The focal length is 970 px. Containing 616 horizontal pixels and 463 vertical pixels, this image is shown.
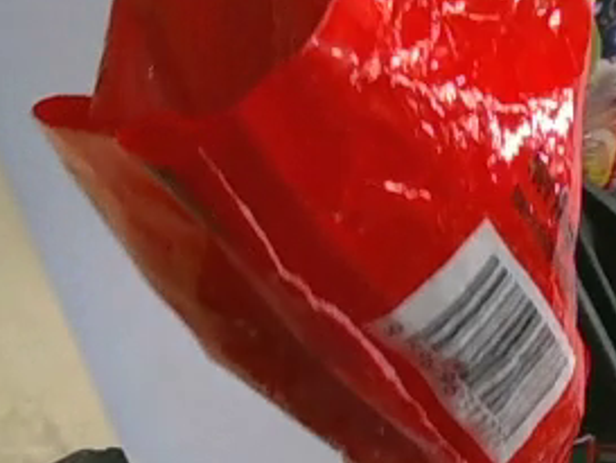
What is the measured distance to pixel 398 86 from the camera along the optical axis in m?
0.118

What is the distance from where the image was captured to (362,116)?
116 millimetres

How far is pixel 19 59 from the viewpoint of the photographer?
0.811m

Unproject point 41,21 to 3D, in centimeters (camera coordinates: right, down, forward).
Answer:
(-20.2, -16.2, 81.0)

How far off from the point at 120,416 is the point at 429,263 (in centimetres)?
69.1

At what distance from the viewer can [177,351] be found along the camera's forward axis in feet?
2.551

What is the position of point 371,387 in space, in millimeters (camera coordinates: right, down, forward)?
(9, 22, 134)

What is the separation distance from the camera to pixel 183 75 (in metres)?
0.122

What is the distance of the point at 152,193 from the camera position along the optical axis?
0.391ft

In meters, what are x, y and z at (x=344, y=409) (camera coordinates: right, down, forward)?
(0.006, 0.026, 0.143)

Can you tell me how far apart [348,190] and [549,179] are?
3.8cm

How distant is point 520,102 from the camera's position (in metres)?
0.133

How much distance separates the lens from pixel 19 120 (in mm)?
803

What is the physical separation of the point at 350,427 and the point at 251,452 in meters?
0.639

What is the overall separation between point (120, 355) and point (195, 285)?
0.674m

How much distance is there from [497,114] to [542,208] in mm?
18

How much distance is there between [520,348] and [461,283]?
0.066 feet

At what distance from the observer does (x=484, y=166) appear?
128 mm
